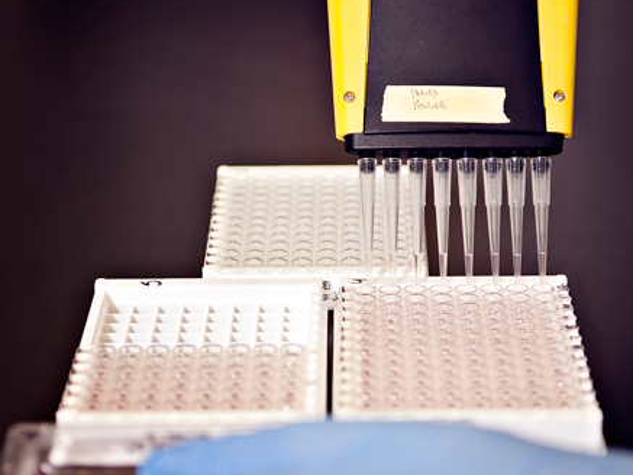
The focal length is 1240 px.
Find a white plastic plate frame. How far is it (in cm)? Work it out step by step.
Position in the image: (180, 426)
Endpoints: (55, 438), (325, 307)
Apparent span = sqrt((325 - 55)**2 + (438 - 307)**2) = 300 px
True span ~ 9.6 cm
Depth = focal length * true span / apparent span = 1240 * 9.6 / 300 = 39.7 cm
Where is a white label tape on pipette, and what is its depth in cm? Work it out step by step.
Position in the image: (445, 104)
Endpoints: (384, 103), (503, 104)
Apparent span = sqrt((503 - 384)**2 + (104 - 103)**2) = 119 px
True span ~ 4.2 cm
Depth = focal length * true span / apparent span = 1240 * 4.2 / 119 = 43.8 cm
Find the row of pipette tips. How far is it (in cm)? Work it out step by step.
Position in the image: (464, 204)
Endpoints: (362, 210), (548, 206)
Apparent span = sqrt((548 - 362)**2 + (210 - 206)**2) = 186 px
True span ~ 7.1 cm
Depth = focal length * true span / apparent span = 1240 * 7.1 / 186 = 47.3 cm
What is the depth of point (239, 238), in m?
0.495
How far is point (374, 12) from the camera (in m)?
0.449
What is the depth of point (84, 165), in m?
0.538
